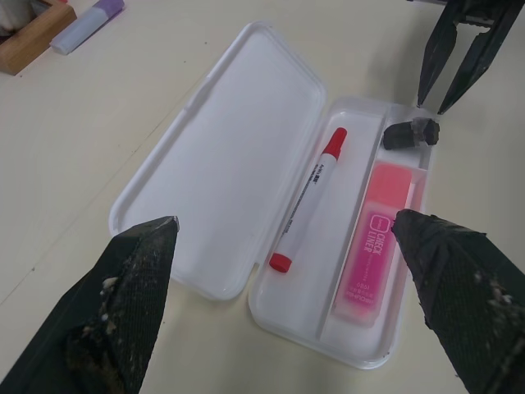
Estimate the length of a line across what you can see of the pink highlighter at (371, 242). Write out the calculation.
Real size ≈ 2.6 cm
Endpoints: (352, 237), (393, 249)
Size in the image = √((393 - 352)² + (249 - 237)²) = 43 px
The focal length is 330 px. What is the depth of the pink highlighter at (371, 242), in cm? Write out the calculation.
Depth = focal length × real size / size in the image = 330 × 2.6 / 43 = 20.0 cm
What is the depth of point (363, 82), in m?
0.294
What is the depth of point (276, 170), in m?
0.239
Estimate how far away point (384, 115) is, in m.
0.271
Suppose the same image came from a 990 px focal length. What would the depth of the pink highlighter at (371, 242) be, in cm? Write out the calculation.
Depth = focal length × real size / size in the image = 990 × 2.6 / 43 = 59.9 cm
